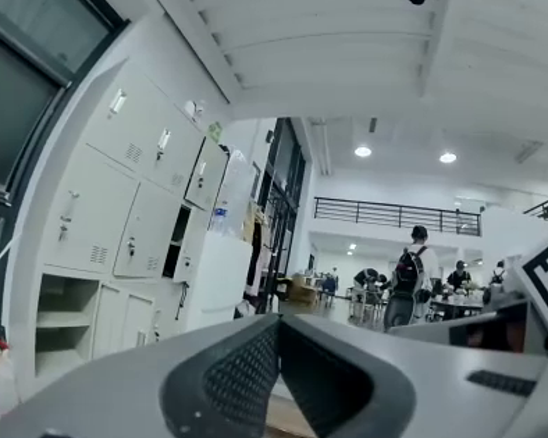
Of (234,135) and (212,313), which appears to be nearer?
(212,313)

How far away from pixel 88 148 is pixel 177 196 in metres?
0.515

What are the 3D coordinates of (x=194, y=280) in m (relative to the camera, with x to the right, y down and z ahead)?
(-0.511, 0.396, 1.270)

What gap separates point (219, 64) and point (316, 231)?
16.708ft

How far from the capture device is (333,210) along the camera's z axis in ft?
19.899

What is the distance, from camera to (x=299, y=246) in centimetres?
553.5

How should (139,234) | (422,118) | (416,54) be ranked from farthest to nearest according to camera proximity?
(422,118) → (416,54) → (139,234)

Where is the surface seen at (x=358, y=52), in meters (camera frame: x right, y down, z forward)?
(0.699, -1.365, 1.373)

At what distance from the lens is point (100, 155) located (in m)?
0.635

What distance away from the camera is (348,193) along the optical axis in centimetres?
612.6

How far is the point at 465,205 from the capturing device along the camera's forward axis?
5294 millimetres

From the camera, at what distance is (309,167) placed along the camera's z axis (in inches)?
233.30

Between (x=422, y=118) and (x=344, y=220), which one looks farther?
(x=344, y=220)

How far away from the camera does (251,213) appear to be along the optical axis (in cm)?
216.3

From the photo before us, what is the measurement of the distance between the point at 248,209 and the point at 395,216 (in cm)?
528.9

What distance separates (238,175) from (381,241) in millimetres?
5521

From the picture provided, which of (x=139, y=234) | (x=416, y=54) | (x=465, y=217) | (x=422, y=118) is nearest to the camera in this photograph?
(x=139, y=234)

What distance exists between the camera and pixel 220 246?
1330 millimetres

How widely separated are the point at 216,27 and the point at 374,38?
1.292m

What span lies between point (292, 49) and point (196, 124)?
1.156 m

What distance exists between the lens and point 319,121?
4.966 meters

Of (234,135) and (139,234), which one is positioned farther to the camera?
(234,135)

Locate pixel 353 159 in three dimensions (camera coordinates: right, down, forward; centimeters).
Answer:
(242.2, -180.0, 598.1)
